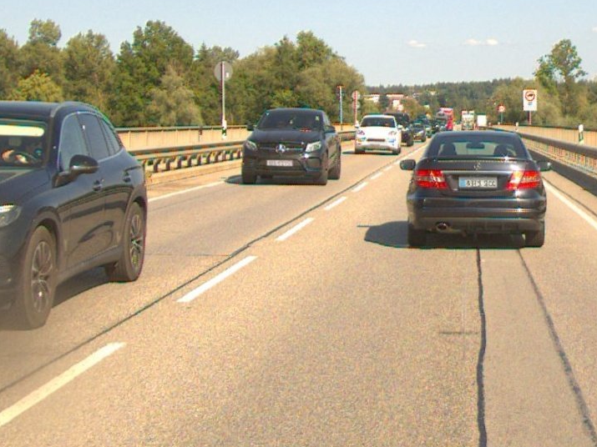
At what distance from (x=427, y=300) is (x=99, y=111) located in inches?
136

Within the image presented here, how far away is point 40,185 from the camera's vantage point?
10.4 m

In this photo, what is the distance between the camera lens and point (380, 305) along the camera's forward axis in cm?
1152

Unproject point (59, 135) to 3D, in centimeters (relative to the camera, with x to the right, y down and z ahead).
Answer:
(-205, -73, 1202)

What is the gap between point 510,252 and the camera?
15918 millimetres

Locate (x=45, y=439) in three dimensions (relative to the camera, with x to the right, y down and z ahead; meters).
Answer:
(-1.19, 0.97, 6.76)

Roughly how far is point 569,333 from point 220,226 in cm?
1029

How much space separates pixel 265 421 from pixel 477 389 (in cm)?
141

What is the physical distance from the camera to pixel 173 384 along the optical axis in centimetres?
811

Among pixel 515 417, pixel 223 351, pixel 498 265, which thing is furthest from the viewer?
pixel 498 265

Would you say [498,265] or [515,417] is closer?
[515,417]

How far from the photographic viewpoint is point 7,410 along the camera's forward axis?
24.2 feet

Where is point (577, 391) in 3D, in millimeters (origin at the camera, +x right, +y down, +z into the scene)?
(1590, 921, 7662)

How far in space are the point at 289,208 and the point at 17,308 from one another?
13.4 m

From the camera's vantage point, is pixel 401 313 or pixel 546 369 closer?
pixel 546 369

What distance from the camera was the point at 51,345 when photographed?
9569 millimetres

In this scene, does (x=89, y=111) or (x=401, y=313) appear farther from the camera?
(x=89, y=111)

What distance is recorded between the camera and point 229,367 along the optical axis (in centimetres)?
870

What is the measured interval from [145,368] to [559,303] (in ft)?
13.8

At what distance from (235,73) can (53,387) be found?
34.9 m

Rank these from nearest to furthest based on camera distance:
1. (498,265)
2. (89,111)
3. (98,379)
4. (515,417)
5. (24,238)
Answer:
(515,417) < (98,379) < (24,238) < (89,111) < (498,265)

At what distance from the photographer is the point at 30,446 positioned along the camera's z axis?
652 centimetres

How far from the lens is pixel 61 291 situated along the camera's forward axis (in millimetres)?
10603
